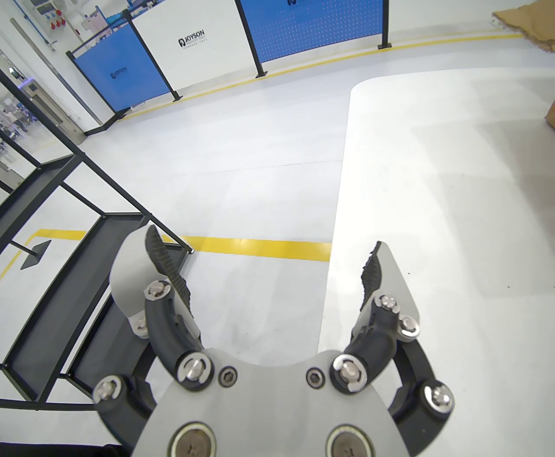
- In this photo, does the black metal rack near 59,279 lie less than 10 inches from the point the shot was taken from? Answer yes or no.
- No.
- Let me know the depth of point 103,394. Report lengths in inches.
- 2.5 inches.
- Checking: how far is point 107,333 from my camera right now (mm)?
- 971 millimeters.
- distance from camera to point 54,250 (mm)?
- 1697 millimeters.
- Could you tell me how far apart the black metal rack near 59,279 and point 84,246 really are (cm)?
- 17.5 centimeters.
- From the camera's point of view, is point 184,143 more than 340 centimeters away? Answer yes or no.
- No.
